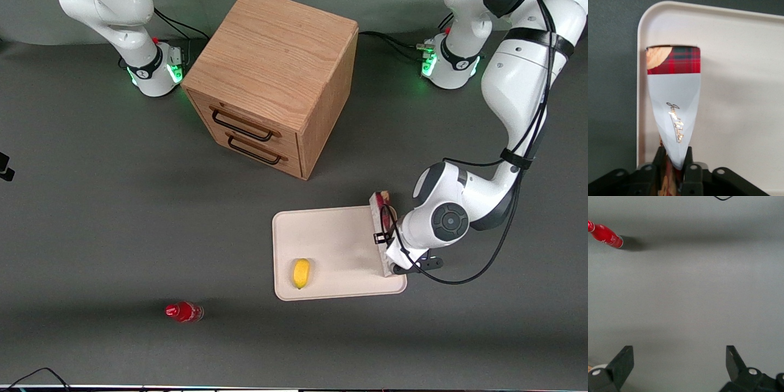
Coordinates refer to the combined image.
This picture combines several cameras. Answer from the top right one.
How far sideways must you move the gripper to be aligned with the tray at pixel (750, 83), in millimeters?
Right: 101mm.

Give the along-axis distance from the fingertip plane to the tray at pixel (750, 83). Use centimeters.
6.5cm.

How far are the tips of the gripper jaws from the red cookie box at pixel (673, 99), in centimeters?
6.8cm.

